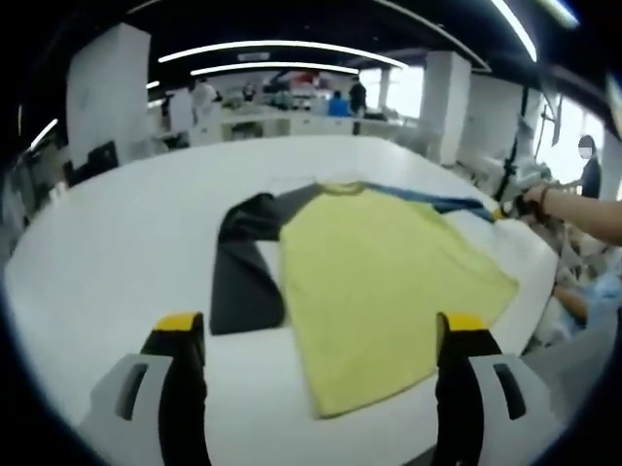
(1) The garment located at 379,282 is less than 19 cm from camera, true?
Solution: no
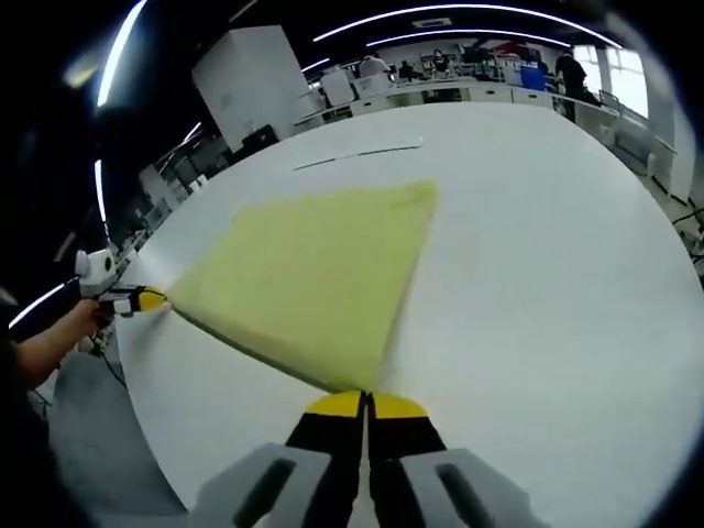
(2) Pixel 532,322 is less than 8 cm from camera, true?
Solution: no
